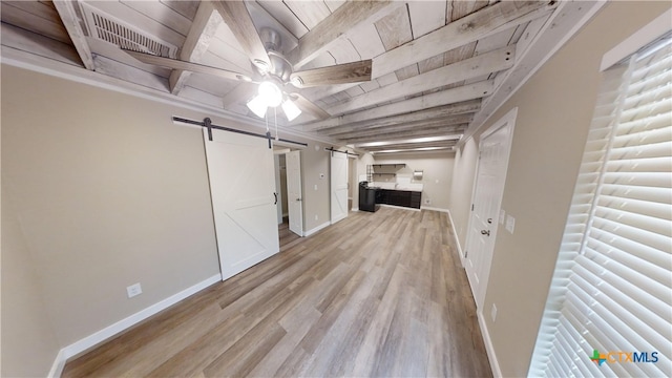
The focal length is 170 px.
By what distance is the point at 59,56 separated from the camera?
3.99 ft

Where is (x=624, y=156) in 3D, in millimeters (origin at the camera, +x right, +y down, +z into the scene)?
(1052, -117, 621)

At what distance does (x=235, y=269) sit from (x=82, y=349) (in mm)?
1260

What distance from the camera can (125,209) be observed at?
63.2 inches

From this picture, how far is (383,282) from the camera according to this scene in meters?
2.31

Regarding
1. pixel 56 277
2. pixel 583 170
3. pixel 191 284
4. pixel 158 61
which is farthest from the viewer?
pixel 191 284

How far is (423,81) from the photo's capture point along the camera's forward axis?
1578mm

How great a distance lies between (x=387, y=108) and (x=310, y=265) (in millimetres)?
2569

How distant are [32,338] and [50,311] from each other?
0.87ft

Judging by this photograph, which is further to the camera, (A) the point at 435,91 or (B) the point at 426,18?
(A) the point at 435,91

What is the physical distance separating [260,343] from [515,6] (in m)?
2.89

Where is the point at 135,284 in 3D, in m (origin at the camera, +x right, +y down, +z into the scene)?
(-2.01, 0.95, 1.71)

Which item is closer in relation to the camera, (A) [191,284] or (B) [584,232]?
(B) [584,232]

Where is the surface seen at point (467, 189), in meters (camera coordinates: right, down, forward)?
(2.35, 0.01, 3.04)

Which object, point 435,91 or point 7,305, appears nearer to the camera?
point 7,305

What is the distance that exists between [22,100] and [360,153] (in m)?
5.44

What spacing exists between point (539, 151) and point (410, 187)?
4959 millimetres

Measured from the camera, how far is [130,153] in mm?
1596

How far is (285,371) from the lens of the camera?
134cm

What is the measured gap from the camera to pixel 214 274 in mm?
2297

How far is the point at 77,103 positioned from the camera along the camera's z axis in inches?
53.1

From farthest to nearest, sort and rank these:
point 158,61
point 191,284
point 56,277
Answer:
point 191,284
point 56,277
point 158,61

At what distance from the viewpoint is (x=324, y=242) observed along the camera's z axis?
339cm
